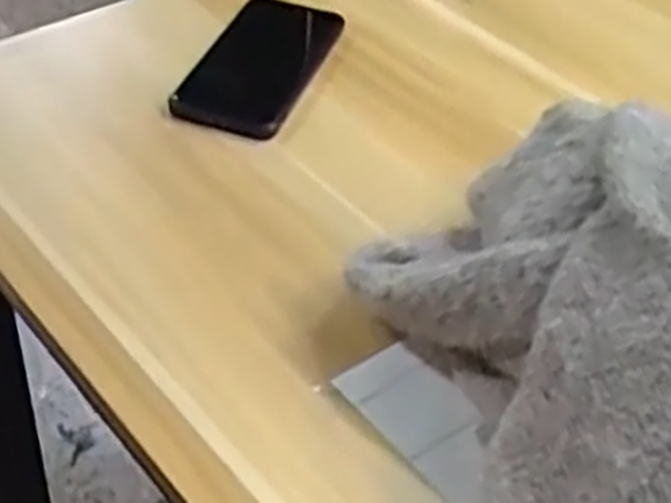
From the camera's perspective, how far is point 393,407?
52.5 centimetres

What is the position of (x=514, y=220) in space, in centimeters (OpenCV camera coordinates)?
(8.7, -1.5, 51.5)

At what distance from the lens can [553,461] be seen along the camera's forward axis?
17.06 inches

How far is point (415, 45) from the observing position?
77.8 centimetres

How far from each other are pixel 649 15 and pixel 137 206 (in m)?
0.544

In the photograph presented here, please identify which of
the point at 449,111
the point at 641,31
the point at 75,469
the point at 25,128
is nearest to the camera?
the point at 25,128

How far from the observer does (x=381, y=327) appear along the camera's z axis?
0.554 meters

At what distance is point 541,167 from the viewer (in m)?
0.528

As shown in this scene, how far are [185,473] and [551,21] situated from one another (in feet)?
1.907

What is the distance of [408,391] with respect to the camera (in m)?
0.533

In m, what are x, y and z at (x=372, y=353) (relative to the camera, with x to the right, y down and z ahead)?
(0.019, 0.053, 0.548)

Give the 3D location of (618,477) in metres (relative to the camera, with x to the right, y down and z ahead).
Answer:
(0.108, 0.086, 0.411)

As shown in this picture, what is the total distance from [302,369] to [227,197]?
13.7 centimetres

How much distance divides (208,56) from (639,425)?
41.7 centimetres

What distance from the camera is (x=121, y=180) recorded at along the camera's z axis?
64.6cm

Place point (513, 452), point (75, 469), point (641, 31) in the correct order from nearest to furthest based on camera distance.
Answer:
1. point (513, 452)
2. point (641, 31)
3. point (75, 469)

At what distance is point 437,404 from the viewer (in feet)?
1.727

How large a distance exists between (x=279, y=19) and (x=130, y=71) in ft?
0.420

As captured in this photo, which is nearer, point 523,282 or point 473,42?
point 523,282

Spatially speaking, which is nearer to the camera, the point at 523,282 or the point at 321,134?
the point at 523,282

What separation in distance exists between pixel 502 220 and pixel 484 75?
0.942ft

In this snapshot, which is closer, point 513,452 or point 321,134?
point 513,452

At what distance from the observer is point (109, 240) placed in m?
0.615
